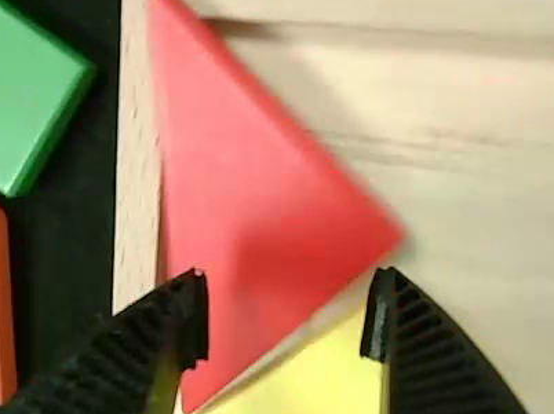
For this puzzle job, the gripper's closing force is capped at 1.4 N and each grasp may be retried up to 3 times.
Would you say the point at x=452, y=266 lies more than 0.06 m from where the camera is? yep
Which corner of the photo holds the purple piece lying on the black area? The piece on the black area in the top left corner is green, not purple.
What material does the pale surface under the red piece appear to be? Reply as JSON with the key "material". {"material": "wood"}
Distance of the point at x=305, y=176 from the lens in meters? 0.137 m
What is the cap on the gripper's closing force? The closing force is capped at 1.4 N.
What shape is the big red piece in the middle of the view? The red piece is a triangle.
